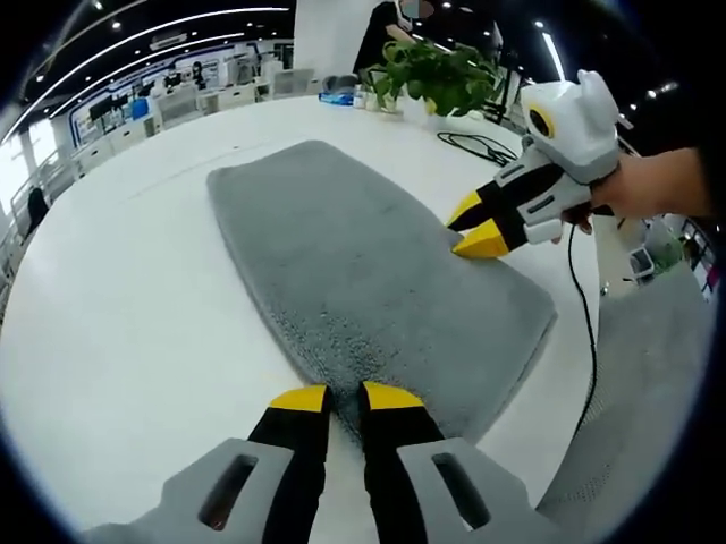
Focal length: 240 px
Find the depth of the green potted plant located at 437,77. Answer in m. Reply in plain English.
Measured from the camera, the green potted plant located at 437,77 is 0.430 metres away.
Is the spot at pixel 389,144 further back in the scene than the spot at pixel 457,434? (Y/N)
Y.
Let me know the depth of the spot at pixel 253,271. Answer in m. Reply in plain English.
Seen from the camera, the spot at pixel 253,271 lies at a depth of 0.163 metres.
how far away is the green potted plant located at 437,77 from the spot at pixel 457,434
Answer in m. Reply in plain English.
The distance from the spot at pixel 457,434 to the green potted plant located at 437,77 is 0.698 metres.
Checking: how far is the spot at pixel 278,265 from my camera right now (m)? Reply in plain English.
The distance from the camera to the spot at pixel 278,265 comes out to 0.167 metres.
